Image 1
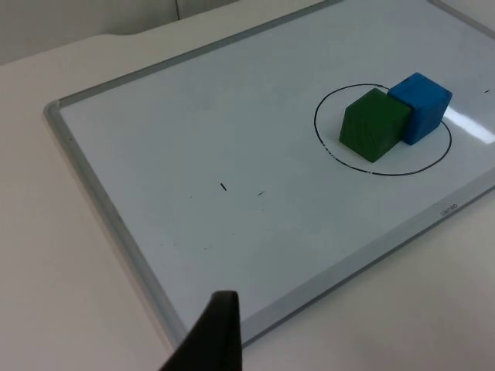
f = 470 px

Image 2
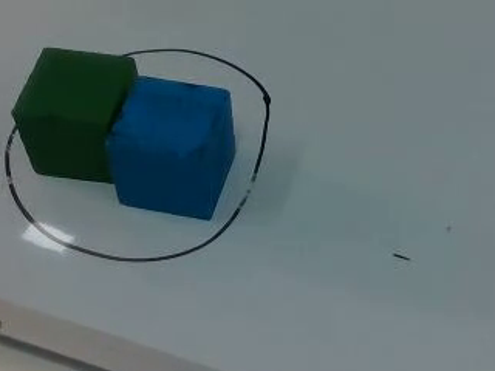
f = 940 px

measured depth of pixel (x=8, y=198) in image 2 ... 505 mm
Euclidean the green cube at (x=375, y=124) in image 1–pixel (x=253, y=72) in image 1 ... 209 mm
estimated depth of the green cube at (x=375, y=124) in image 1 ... 482 mm
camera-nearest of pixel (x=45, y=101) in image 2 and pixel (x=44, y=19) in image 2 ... Pixel (x=45, y=101) in image 2
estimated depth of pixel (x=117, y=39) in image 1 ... 685 mm
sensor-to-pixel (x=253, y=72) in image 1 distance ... 625 mm
